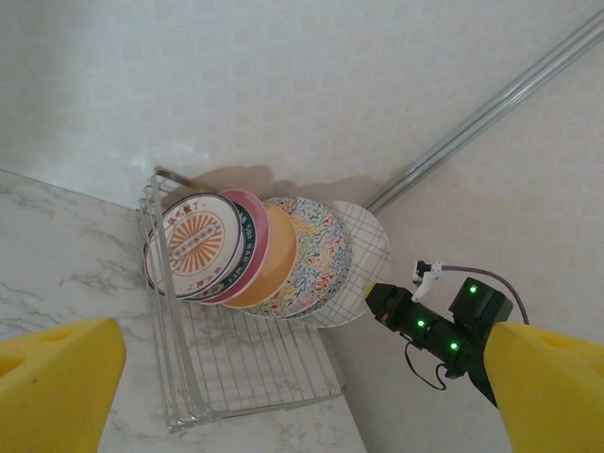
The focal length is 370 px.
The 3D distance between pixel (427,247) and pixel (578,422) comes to 0.810 metres.
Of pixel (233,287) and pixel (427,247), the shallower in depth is pixel (233,287).
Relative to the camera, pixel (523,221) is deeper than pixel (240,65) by 0.200 metres.
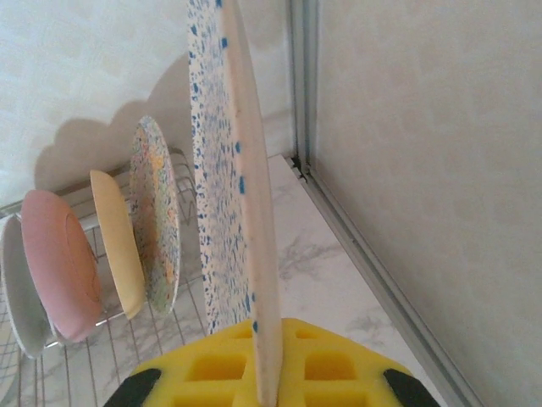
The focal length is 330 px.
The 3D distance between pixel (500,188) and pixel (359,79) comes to 0.211 metres.
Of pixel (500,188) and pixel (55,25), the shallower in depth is pixel (500,188).
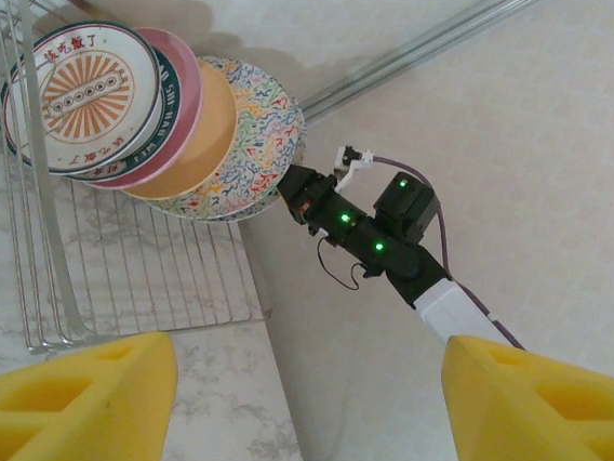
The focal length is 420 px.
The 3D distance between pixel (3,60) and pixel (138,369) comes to 0.534 metres.
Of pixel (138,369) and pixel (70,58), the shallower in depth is pixel (138,369).
